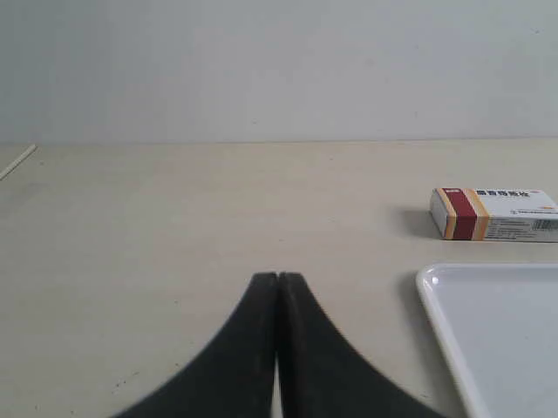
Measured from the camera, the box at pixel (494, 215) is 431 mm away.
The point at (510, 78) has a depth from the camera of 629 mm.
The distance from the camera to the point at (172, 300) comes out to 381 mm.
The depth of the point at (370, 111) is 650 mm.
Between the point at (103, 392) and the point at (460, 105), the greater distance from the camera belongs to the point at (460, 105).
